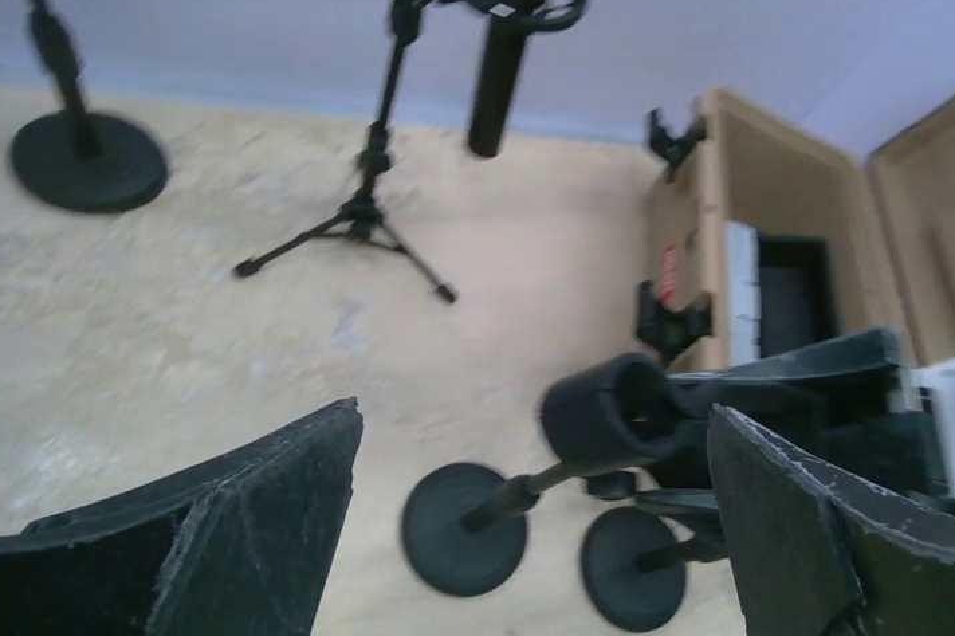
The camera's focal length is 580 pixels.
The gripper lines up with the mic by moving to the left.
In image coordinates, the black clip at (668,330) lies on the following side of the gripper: right.
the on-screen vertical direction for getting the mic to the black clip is down
